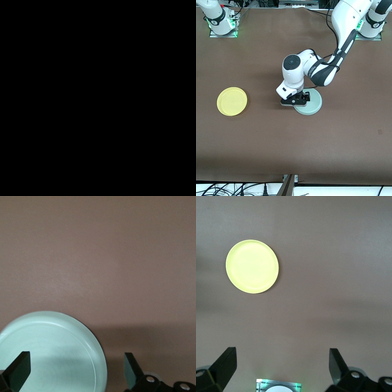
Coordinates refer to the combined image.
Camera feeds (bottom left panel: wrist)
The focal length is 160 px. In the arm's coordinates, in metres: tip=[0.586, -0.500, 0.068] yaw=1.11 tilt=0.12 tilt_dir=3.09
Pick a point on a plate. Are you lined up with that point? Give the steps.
Plate: pixel (49, 351)
Going straight down, the gripper lands at: (81, 342)
Offset right in the picture ≈ -0.046 m
Offset up in the picture ≈ -0.014 m
Picture right, in the arm's axes = (cos(yaw), sin(yaw)) = (cos(1.11), sin(1.11)) = (0.445, 0.896)
Picture up, in the arm's axes = (-sin(yaw), cos(yaw)) = (-0.896, 0.445)
Move = offset right × picture right + offset up × picture up = -0.046 × (0.445, 0.896) + (-0.014) × (-0.896, 0.445) = (-0.008, -0.047) m
New position = tip + move = (0.586, -0.500) + (-0.008, -0.047) = (0.578, -0.547) m
Distance to move = √((-0.008)² + (-0.047)²) = 0.048 m
Lined up (within 0.02 m)? 0.048 ≥ 0.02, so no
